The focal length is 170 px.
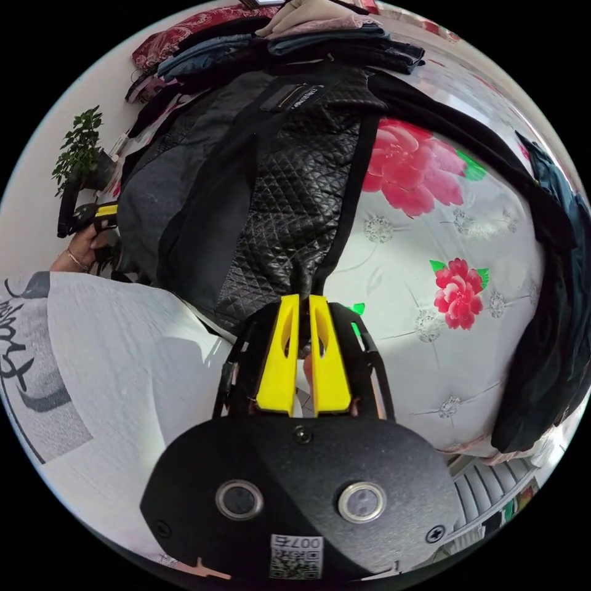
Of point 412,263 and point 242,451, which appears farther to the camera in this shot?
point 412,263

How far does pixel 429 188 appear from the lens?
0.572 feet

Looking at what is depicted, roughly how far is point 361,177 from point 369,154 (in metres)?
0.054

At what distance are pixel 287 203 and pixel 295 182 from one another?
0.032 meters

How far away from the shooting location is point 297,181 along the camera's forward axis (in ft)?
0.659

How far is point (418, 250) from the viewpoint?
0.186 meters

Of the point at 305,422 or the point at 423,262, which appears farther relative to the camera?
the point at 423,262

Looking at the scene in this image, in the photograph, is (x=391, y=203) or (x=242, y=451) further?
(x=391, y=203)

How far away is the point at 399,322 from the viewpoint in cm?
19.3

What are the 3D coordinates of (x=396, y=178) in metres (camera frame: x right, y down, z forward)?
(0.145, -0.179, 0.187)

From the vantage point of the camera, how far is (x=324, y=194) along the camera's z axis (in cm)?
19.9

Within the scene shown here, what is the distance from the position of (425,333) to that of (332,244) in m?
0.167

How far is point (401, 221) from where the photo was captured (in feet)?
0.626

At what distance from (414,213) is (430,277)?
8.9cm

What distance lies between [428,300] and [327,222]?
16.4 cm

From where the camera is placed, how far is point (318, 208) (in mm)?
202

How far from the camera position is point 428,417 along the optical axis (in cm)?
17.7

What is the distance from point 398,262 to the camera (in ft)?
0.638

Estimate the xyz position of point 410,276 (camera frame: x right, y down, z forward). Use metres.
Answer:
(0.145, -0.032, 0.190)

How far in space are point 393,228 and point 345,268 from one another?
8.6 centimetres

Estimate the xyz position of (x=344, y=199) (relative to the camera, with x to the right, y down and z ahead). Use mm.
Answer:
(64, -136, 202)
